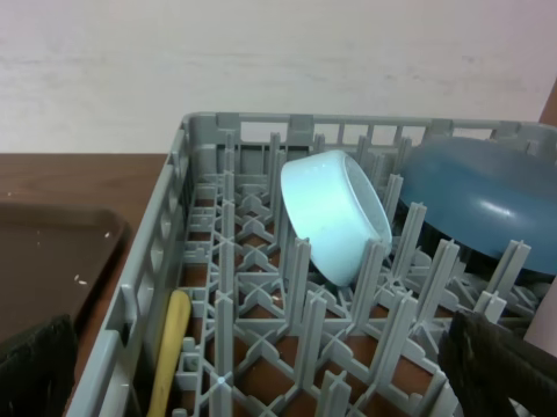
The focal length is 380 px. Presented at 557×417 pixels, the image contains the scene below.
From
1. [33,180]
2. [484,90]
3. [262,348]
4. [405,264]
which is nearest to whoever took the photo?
[262,348]

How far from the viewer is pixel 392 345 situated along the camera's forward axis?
9.50 inches

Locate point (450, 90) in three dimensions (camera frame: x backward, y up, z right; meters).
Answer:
(-0.613, 0.187, 0.272)

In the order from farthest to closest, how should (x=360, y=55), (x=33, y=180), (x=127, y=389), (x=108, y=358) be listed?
1. (x=360, y=55)
2. (x=33, y=180)
3. (x=127, y=389)
4. (x=108, y=358)

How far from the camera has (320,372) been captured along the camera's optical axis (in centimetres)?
27.5

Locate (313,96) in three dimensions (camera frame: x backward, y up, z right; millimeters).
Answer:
(-588, 174, 54)

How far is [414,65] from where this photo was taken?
1.920 ft

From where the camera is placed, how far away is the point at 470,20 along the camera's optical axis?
56.3 centimetres

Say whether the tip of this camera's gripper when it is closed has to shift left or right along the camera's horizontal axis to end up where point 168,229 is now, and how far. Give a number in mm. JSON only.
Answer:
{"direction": "left", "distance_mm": 83}

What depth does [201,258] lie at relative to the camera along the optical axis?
360 mm

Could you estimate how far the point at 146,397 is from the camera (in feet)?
0.725

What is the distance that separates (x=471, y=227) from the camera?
0.318 m

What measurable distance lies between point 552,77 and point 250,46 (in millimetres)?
485

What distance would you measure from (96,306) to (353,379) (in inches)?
8.62

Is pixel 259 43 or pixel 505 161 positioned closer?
pixel 505 161

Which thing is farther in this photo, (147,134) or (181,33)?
(147,134)

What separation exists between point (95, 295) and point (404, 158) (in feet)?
1.310

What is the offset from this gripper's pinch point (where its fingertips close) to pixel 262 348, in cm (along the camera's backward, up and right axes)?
(-17.9, -6.7, -0.5)

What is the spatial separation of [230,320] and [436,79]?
54.0 cm

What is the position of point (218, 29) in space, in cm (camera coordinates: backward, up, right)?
(-52.2, 25.2, -8.5)

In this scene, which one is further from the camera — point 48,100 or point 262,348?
point 48,100

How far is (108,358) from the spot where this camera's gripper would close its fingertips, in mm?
104

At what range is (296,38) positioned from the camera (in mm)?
543

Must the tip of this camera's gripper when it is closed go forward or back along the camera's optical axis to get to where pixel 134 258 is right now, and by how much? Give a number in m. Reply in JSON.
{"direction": "forward", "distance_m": 0.126}

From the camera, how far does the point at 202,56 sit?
53.6 cm

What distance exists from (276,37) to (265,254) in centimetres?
33.4

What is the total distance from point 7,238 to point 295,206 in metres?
0.315
